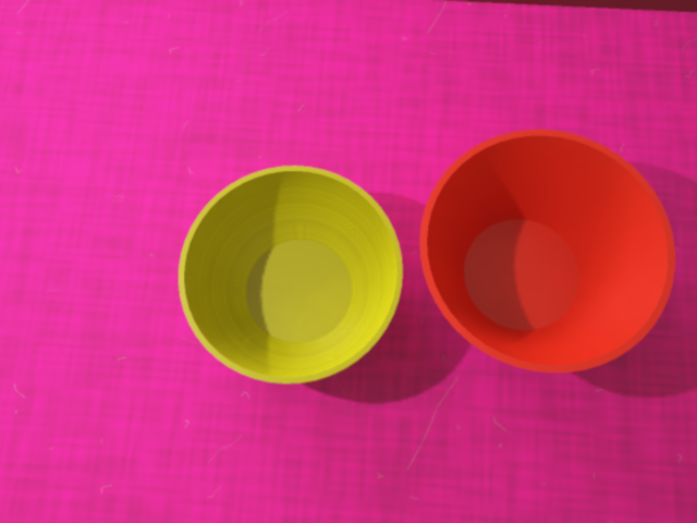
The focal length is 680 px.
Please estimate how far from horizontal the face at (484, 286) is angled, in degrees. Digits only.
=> 0
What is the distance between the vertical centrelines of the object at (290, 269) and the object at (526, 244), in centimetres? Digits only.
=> 14.4
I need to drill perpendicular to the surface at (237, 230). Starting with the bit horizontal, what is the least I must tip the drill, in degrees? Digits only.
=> 34
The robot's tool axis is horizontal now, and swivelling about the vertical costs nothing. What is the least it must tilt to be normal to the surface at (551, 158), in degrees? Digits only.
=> 24
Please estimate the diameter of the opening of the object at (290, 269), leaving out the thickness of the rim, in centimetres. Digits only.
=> 12.1
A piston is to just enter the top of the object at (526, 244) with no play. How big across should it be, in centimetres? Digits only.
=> 13.3
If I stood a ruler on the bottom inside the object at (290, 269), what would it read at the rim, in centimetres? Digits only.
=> 5.2
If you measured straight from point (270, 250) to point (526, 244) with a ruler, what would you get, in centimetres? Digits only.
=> 16.7
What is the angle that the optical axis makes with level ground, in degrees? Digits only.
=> 75
